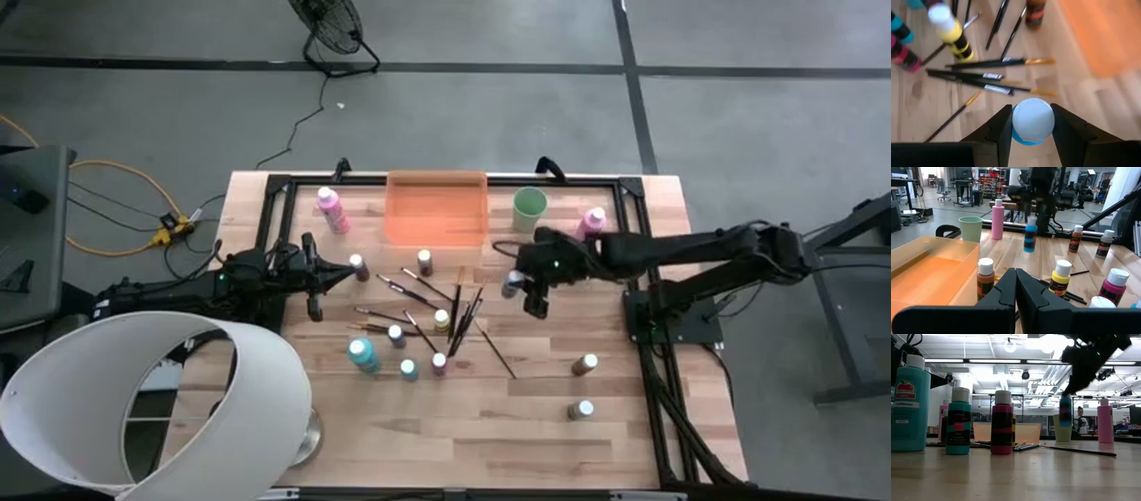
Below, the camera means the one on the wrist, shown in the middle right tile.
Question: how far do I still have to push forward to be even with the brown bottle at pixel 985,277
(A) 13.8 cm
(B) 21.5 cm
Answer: A

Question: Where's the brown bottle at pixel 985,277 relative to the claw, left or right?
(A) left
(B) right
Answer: A

